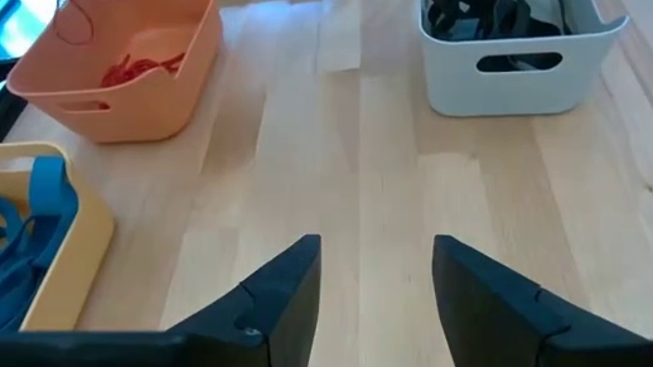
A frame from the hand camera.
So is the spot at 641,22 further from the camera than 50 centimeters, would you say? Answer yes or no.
no
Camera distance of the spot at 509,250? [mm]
271 millimeters
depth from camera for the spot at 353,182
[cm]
32.7 centimeters
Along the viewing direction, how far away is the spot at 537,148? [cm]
31.2 centimeters
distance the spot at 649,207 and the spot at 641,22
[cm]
21.0 centimeters
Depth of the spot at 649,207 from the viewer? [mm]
268 millimeters
